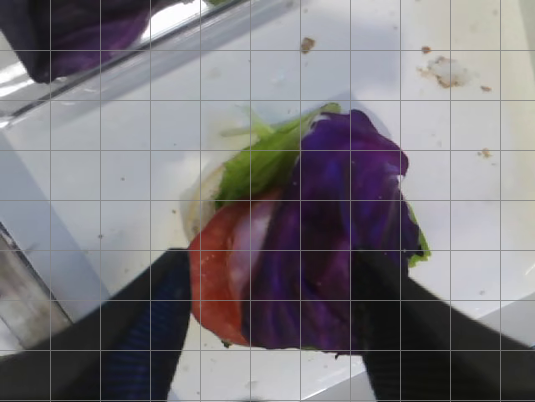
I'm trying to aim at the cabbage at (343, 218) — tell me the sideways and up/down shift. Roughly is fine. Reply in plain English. I'd say 26 millimeters right and 5 millimeters up.
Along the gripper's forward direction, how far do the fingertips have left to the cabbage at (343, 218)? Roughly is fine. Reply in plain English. About 28 millimeters along the axis.
